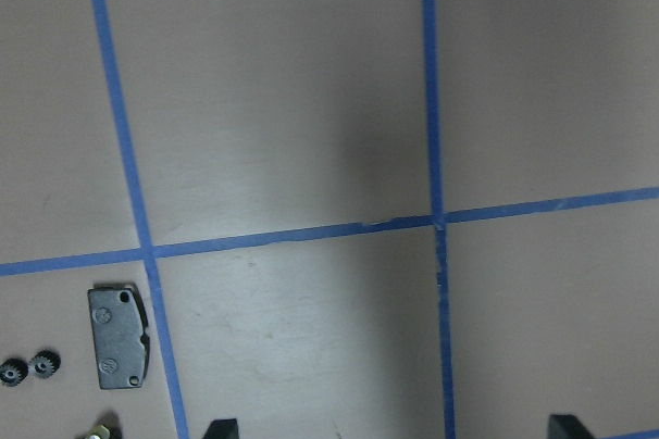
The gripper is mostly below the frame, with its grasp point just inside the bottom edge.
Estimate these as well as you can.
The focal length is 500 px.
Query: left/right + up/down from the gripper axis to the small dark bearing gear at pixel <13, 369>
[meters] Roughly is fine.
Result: It's 0.30 meters to the left and 0.07 meters down.
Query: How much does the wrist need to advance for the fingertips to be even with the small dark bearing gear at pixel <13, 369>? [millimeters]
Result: I'd say 251 millimeters.
